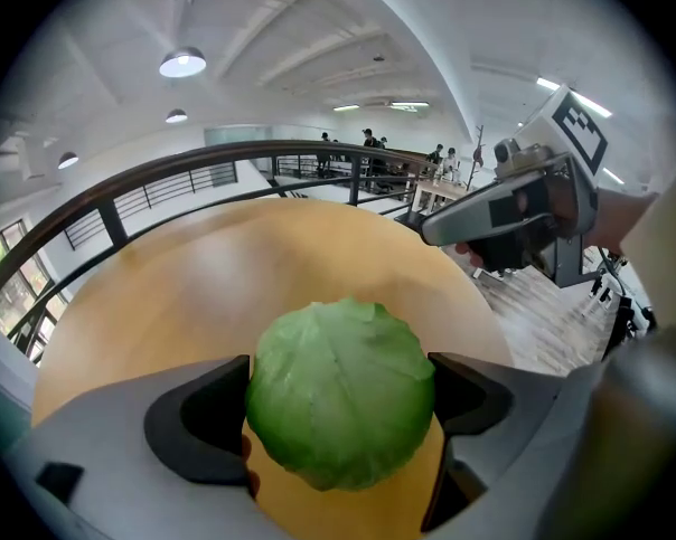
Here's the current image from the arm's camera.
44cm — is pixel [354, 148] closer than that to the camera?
No
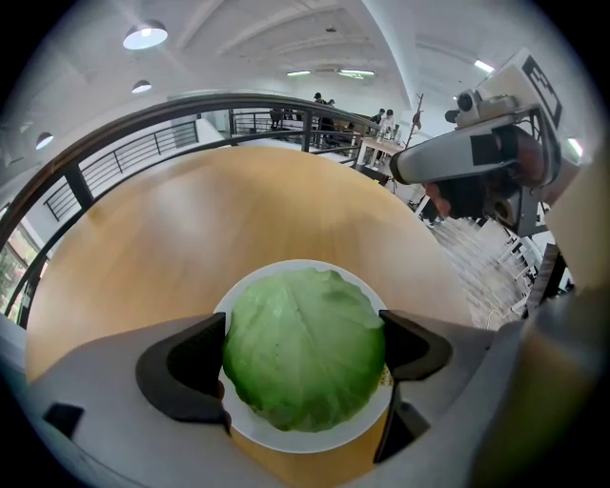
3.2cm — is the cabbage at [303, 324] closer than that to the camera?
No
